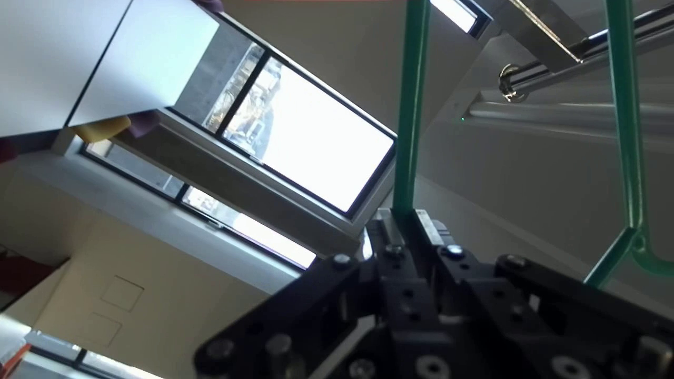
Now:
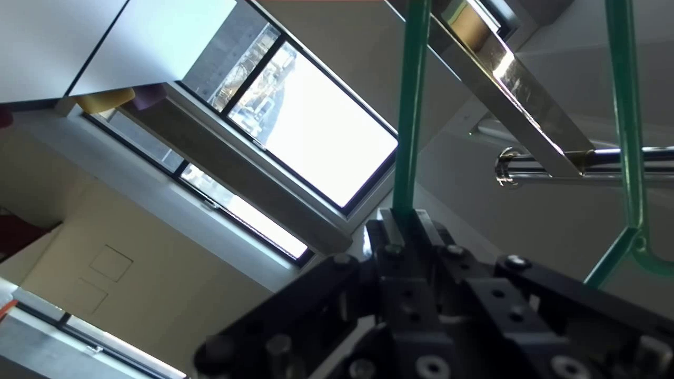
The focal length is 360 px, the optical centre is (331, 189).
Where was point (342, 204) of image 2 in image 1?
[345, 208]
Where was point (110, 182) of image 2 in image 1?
[114, 213]
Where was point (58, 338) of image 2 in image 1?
[75, 377]
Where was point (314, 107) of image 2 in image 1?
[306, 117]
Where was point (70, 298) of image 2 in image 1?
[84, 333]
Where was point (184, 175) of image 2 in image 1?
[186, 199]
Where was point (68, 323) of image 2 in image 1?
[84, 361]
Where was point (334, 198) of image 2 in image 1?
[336, 204]
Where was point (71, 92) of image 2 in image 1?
[70, 122]
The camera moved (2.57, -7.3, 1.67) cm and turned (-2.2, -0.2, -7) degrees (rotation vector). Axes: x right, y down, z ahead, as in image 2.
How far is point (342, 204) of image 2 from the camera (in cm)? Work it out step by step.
In image 1: (345, 208)
Lens distortion: small
Without the rotation = (345, 208) rotated by (2.2, 0.2, 7) degrees = (345, 196)
Shift in y = 196 - 204 = -8 px, too small to triangulate
Depth: about 379.8 cm
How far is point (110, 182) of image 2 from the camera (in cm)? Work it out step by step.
In image 1: (114, 213)
Lens distortion: small
Without the rotation = (114, 213) rotated by (2.2, 0.2, 7) degrees = (115, 173)
Shift in y = 173 - 182 = -9 px, too small to triangulate
Depth: about 274.8 cm
